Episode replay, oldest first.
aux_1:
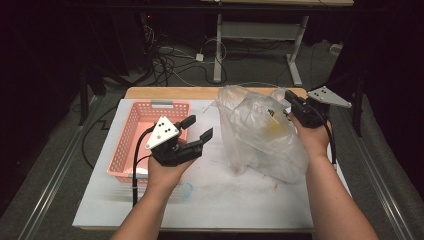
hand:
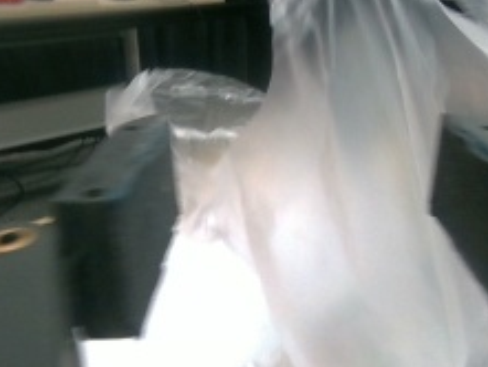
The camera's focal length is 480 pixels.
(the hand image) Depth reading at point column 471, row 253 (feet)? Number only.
0.3

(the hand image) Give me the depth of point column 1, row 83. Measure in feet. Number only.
6.0

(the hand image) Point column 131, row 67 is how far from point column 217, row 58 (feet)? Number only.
1.4

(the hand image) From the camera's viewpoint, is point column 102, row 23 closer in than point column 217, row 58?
Yep

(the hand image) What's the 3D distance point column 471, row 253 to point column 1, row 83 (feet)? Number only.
6.6

